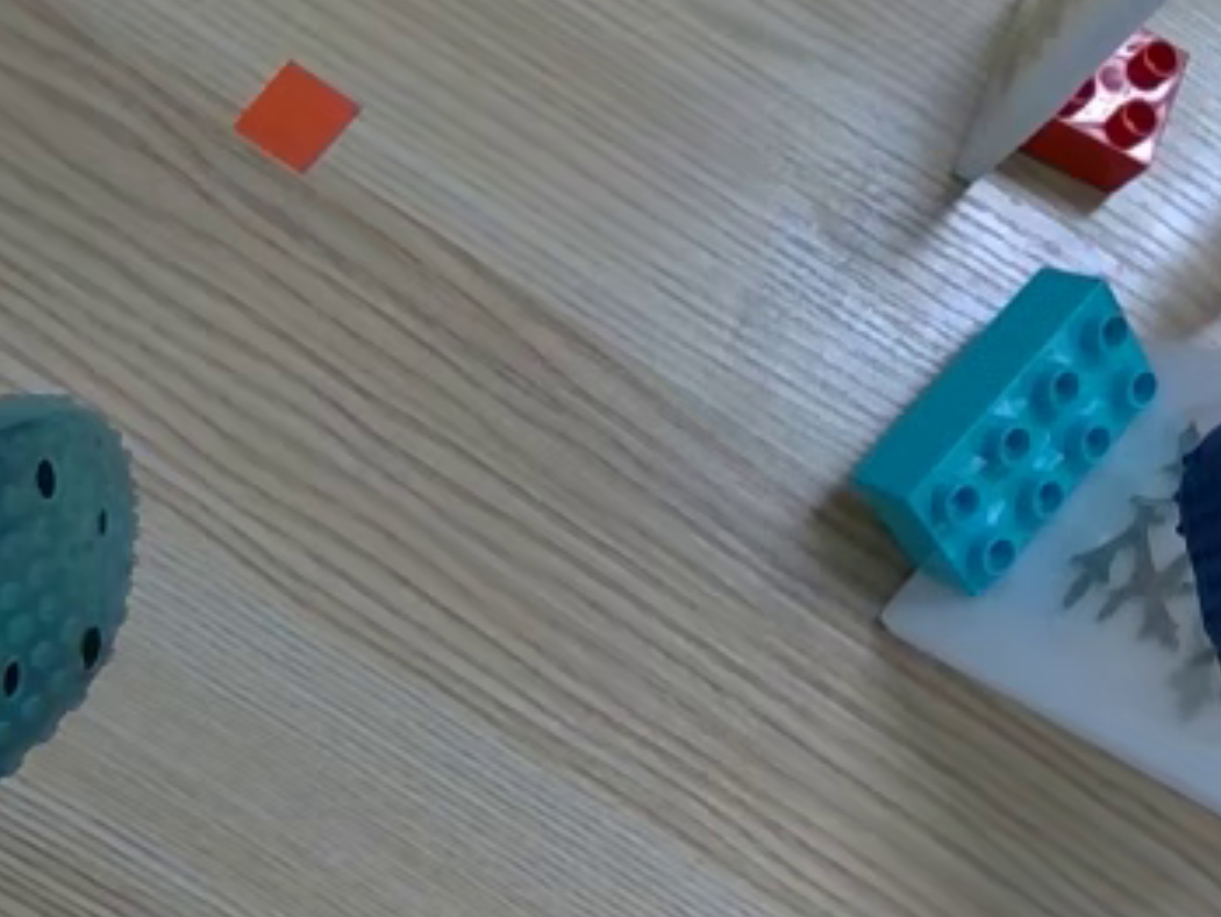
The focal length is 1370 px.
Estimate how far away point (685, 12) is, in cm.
32.0
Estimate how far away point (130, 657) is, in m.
0.28
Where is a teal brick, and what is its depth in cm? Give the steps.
Position in the image: (992, 448)
Edge pixels: (904, 547), (1120, 311)
Apparent size = sqrt((1120 - 904)**2 + (547 - 311)**2) = 320 px
True size ~ 6.7 cm
Distance = focal length * true size / apparent size = 1370 * 6.7 / 320 = 28.7 cm
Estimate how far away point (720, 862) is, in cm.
28.8
